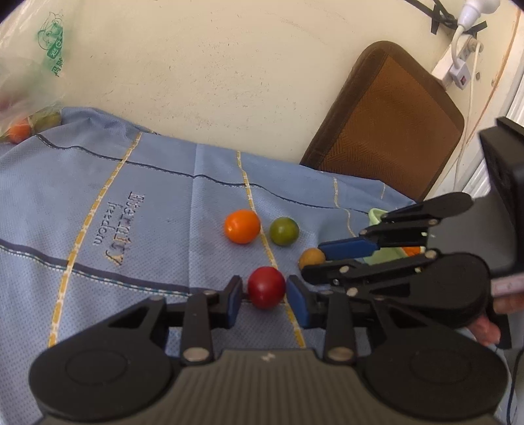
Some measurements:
Need the farther of the red fruit seen at (266, 282) and the orange fruit seen at (242, 223) from the camera.

the orange fruit

Edge to edge, how wide is the orange fruit seen at (242, 223)?

about 3.1 cm

